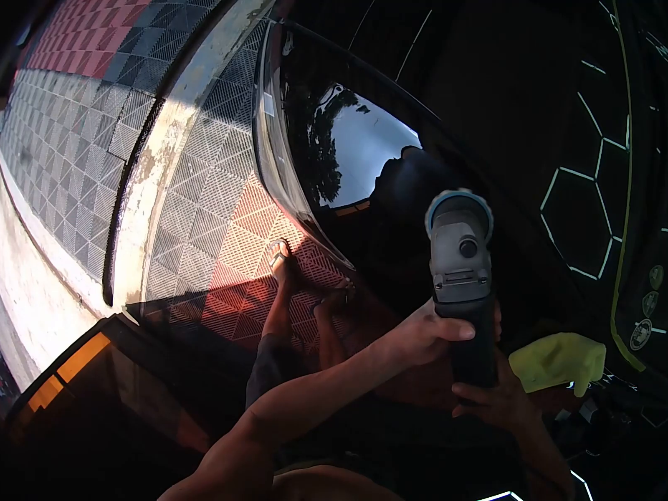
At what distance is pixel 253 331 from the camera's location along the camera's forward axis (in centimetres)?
123.5

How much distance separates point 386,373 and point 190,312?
50.88 inches

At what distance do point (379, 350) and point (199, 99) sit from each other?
53.74 inches

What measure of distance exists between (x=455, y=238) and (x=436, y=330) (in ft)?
0.309

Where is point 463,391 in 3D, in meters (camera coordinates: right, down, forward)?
(0.153, 0.175, 0.249)

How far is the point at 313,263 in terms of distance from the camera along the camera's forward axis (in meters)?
1.142

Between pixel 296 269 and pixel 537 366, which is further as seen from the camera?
pixel 296 269

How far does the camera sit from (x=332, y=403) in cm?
29.2

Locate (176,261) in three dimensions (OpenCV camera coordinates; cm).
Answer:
(-83.7, 6.1, 117.3)

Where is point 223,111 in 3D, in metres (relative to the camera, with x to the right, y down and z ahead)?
(-0.543, -0.651, 1.009)

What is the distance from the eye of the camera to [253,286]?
3.875 feet

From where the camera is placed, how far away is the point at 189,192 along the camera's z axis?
1.094m

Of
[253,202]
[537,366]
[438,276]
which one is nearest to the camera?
[438,276]

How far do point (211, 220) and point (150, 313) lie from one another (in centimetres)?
77.7

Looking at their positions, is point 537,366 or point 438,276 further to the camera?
point 537,366

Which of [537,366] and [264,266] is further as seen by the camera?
[264,266]

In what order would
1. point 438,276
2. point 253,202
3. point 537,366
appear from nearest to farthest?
point 438,276 → point 537,366 → point 253,202

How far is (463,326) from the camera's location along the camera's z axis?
217 mm

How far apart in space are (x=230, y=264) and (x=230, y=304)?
0.714 feet

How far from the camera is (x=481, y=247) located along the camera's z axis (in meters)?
0.211

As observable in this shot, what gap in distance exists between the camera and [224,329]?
1248 mm

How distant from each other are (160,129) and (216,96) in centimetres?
38.0

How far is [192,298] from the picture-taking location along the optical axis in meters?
1.217
